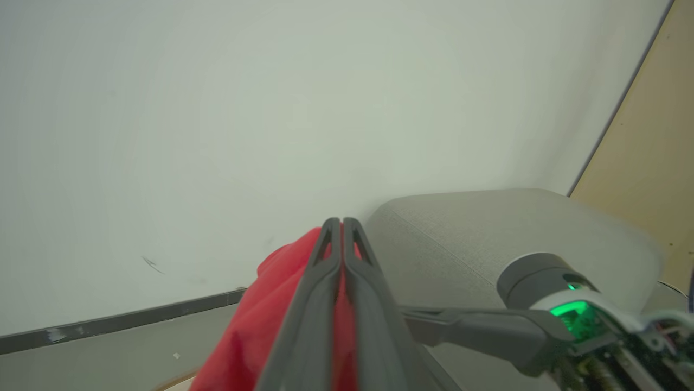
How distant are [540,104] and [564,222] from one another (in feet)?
1.619

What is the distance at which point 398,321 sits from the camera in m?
0.062

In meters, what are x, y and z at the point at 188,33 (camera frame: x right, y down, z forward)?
(-0.254, -0.252, 0.424)

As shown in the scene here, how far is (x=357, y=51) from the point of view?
0.574 m

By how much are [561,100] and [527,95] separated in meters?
0.278

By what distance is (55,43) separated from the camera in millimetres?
351

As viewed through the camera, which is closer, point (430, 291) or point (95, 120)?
point (95, 120)

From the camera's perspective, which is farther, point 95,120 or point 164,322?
point 164,322

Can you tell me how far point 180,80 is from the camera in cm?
44.7

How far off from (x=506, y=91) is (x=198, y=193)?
962 millimetres

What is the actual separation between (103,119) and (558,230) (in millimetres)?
1041

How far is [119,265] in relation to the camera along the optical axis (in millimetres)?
530

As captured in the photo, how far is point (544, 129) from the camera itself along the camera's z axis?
1.125 metres

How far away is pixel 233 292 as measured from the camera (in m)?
0.700

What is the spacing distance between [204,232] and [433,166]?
0.678 metres

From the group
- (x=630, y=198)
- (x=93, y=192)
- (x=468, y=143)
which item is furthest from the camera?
(x=630, y=198)

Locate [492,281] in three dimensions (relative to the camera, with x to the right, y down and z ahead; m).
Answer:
(0.270, 0.169, 0.490)

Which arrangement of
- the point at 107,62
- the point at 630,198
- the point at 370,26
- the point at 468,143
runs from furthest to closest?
1. the point at 630,198
2. the point at 468,143
3. the point at 370,26
4. the point at 107,62

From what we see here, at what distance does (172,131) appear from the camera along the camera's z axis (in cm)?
47.6

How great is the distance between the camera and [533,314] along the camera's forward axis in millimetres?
114

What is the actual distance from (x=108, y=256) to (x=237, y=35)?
1.602 ft

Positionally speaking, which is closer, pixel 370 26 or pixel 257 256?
pixel 370 26

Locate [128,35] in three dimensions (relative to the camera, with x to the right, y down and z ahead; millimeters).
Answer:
(-328, -232, 388)
